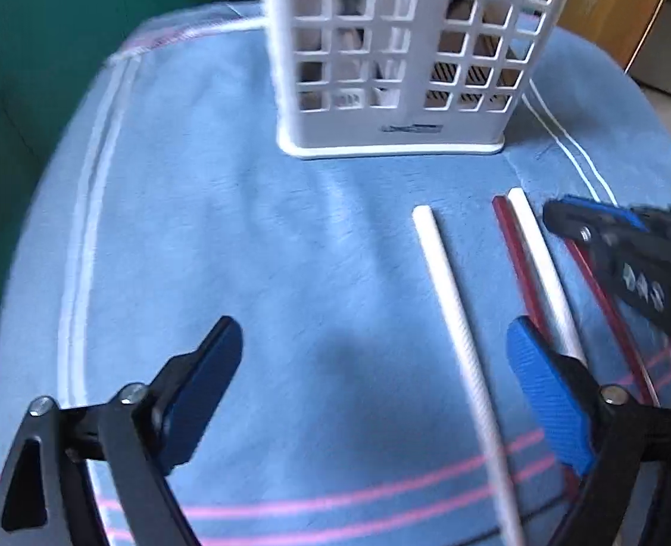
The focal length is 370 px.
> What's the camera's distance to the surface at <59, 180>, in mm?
Approximately 191 millimeters.
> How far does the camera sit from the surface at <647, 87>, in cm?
108.9 centimeters from the camera.
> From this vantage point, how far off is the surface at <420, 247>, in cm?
17.3 centimeters from the camera.
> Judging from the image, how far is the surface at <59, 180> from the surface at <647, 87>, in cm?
They're about 204.1 centimeters apart.
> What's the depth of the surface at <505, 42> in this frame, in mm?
129 millimeters or so.
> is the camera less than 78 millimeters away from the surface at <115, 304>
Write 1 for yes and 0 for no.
0
